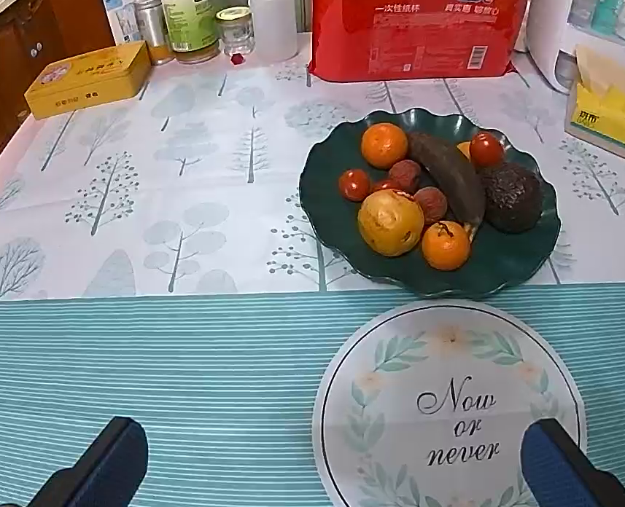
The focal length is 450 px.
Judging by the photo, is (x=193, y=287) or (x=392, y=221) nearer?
(x=392, y=221)

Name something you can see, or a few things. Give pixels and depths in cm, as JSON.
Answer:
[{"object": "dark banana", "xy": [453, 178], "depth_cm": 36.5}, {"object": "dark green scalloped plate", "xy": [533, 261], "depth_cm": 34.2}, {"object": "yellow apple", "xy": [391, 223], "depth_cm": 33.8}, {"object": "yellow tissue pack", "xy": [617, 119], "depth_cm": 44.0}, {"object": "avocado", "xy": [511, 196], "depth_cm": 35.0}, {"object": "yellow tin", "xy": [88, 79], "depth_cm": 54.6}]

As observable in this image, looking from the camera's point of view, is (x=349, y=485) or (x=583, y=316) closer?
(x=349, y=485)

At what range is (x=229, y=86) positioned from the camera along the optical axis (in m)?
0.57

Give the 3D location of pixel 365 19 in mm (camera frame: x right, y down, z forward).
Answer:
(58, -276, 472)

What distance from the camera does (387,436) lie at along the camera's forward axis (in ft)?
0.93

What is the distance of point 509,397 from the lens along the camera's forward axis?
29.3cm

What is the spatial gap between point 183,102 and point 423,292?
0.41m

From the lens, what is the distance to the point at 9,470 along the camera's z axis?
0.869 ft

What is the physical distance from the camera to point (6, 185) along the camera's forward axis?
0.48 metres

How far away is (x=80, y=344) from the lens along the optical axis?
336 millimetres

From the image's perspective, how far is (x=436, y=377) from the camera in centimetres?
30.7

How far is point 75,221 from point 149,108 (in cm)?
20.5

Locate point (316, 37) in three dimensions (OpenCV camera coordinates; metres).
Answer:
(0.003, -0.270, 0.514)

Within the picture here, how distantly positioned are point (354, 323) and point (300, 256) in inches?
3.09

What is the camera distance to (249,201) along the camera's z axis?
16.78 inches

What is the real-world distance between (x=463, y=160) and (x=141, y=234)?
0.30 metres

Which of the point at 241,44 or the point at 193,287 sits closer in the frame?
the point at 193,287
